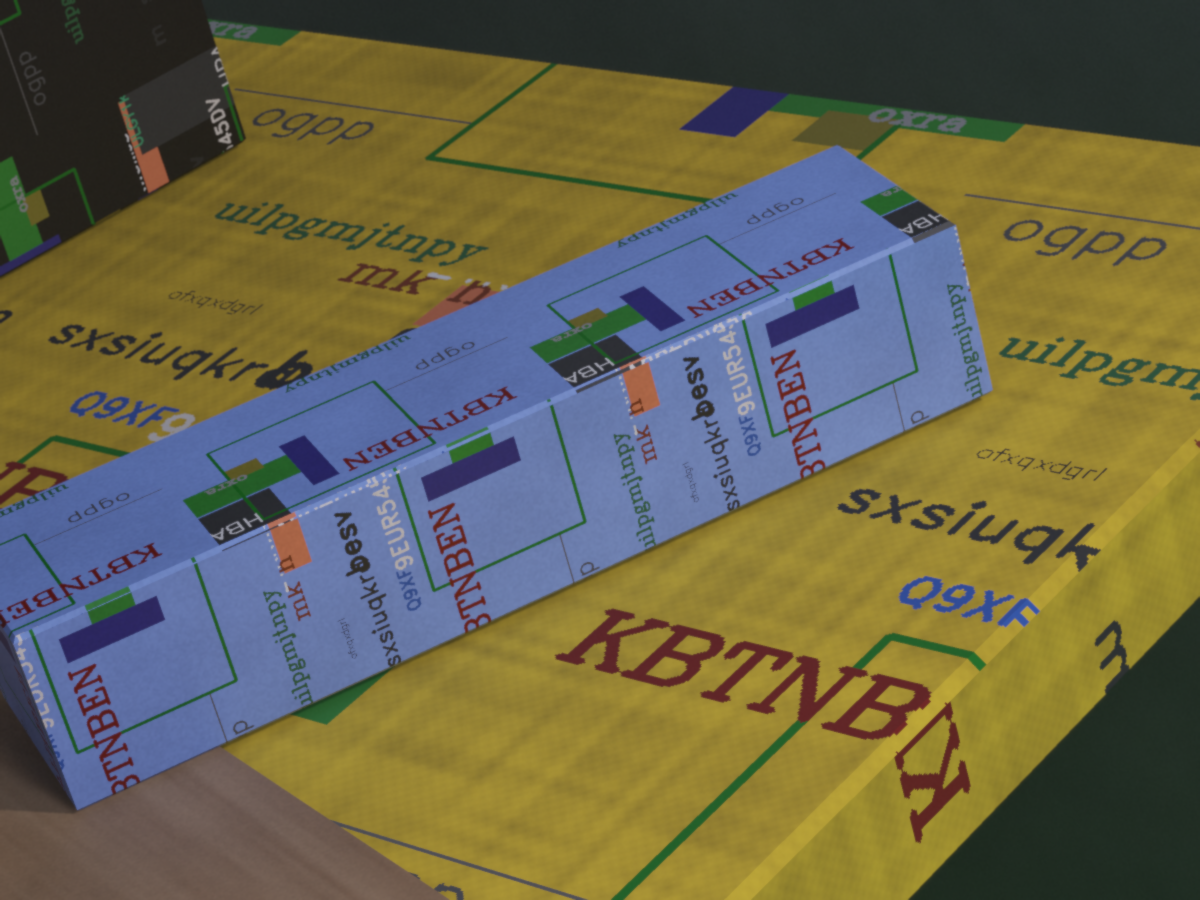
Which of the surface at (598, 420) or the surface at (1049, 70) is the shorter distance from the camera?
=> The surface at (598, 420) is nearer.
Is the box located at (475, 467) less than 1100 mm out from the lens? Write 1 for yes and 0 for no.
=> 1
how far between the surface at (924, 335) and the box located at (475, 467)
Answer in mm.
=> I get 85 mm.
Could you tell me how far apart the surface at (187, 568) and the surface at (719, 323) really are? Answer in mm.
=> It's about 99 mm.
Could you work out the distance between the surface at (358, 674) and the surface at (598, 420)? Answer in mm.
=> Straight line: 59 mm.
